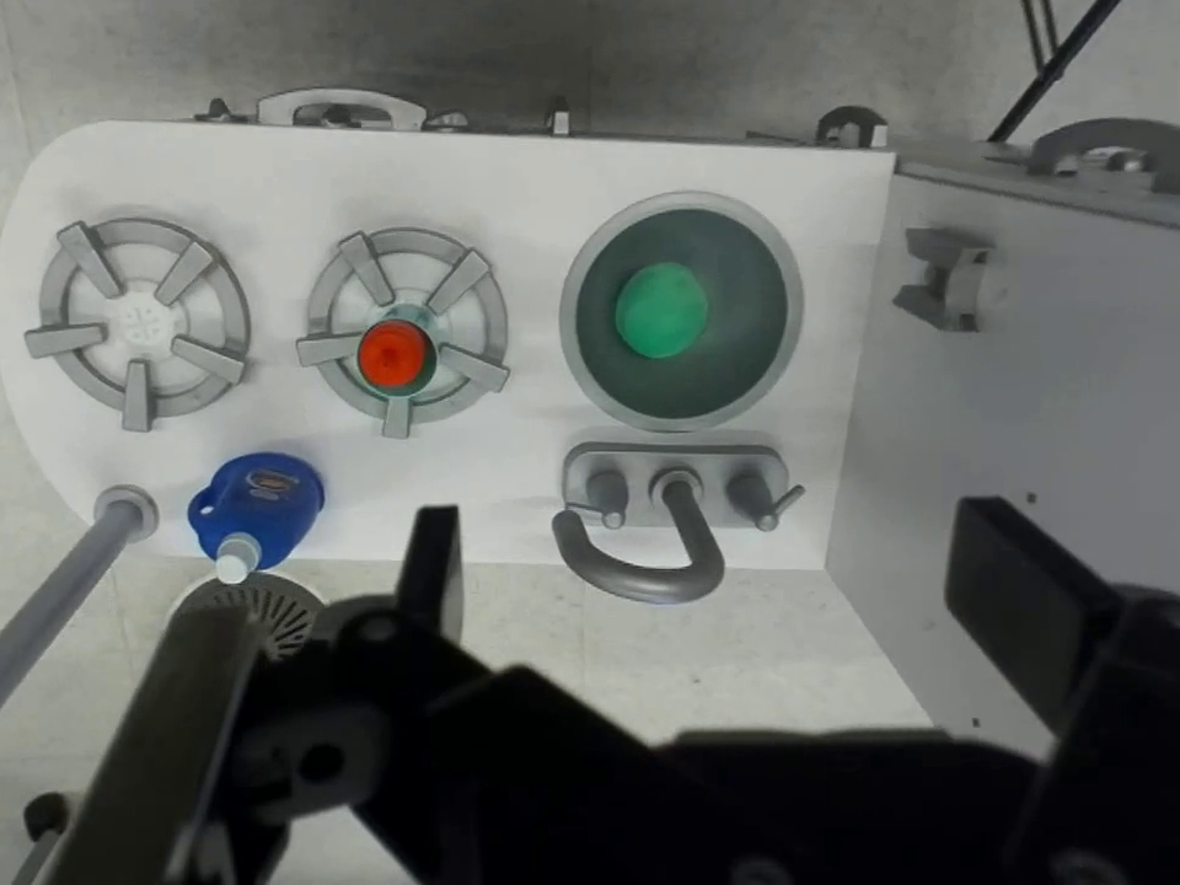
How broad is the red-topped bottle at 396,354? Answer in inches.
1.9 in.
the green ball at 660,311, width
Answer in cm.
6.2 cm.
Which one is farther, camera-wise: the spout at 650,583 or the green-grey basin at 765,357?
The green-grey basin.
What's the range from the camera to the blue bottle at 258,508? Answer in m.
0.595 m.
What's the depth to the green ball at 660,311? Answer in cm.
61.3 cm.
